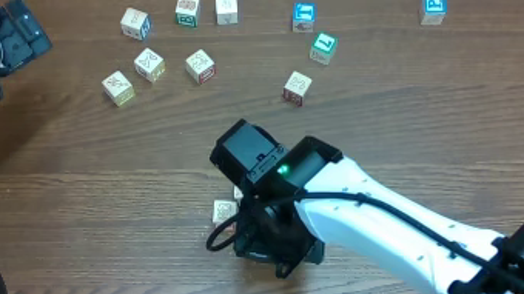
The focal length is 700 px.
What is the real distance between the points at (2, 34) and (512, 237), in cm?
58.8
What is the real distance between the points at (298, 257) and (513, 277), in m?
0.312
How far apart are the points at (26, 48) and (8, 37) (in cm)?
2.3
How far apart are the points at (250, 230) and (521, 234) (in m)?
0.365
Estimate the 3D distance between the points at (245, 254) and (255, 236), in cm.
2.3
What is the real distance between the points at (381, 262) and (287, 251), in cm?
22.4
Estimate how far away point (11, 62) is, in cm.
79.2
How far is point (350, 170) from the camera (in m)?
0.595
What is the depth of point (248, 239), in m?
0.787
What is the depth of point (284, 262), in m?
0.804
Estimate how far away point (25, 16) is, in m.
0.806
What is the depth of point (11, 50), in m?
0.790
